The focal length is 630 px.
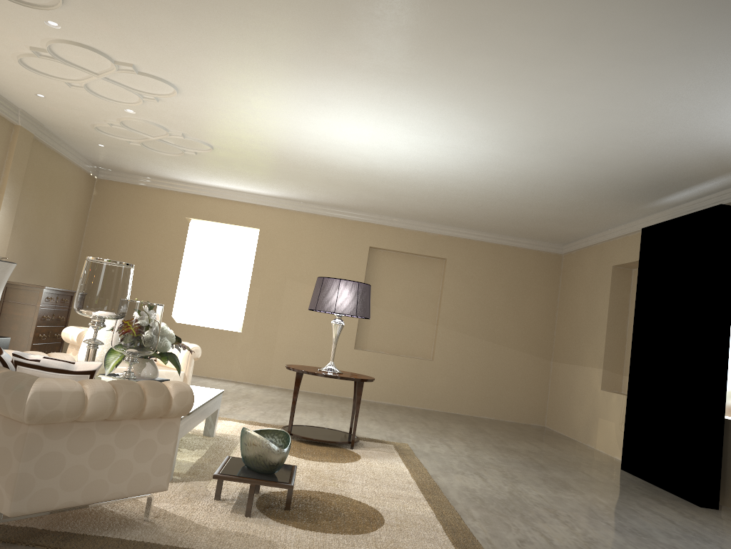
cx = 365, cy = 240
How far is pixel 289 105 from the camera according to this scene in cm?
461

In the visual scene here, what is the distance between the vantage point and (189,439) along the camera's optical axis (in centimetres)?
394

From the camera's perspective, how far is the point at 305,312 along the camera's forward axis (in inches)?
318

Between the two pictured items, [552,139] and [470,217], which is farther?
[470,217]

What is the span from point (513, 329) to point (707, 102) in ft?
16.7

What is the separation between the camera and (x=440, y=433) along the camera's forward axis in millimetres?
6015

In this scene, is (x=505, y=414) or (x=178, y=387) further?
(x=505, y=414)

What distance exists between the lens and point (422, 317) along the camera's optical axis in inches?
327

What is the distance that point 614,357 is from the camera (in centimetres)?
676

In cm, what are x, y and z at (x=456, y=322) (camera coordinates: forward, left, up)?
(819, -118, -106)

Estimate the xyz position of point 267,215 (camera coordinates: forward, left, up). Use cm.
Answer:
(821, 127, 32)

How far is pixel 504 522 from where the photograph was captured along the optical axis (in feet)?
10.4

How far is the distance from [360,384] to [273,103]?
213cm

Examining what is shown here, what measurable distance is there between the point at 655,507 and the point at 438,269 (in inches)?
181

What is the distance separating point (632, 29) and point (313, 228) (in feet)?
18.8

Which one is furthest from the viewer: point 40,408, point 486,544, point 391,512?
point 391,512

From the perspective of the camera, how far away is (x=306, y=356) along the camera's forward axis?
800 cm

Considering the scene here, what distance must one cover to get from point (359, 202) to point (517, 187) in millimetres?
2329

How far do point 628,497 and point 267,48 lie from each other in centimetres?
377

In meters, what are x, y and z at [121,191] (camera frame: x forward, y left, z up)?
(8.12, 3.14, 0.62)

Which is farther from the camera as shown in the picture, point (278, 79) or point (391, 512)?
point (278, 79)

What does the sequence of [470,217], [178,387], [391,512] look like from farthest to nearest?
[470,217] > [391,512] > [178,387]

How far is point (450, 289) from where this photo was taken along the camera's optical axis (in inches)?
324
